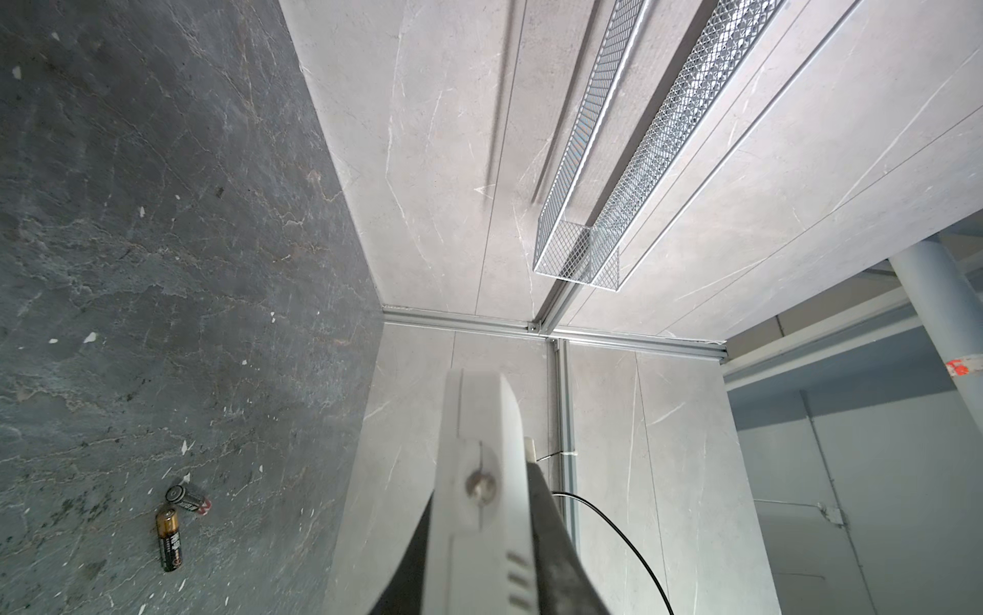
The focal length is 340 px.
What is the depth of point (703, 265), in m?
0.654
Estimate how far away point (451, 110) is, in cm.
42.3
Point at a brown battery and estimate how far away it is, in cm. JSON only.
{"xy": [169, 539], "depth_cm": 23.9}
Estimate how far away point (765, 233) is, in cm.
57.1
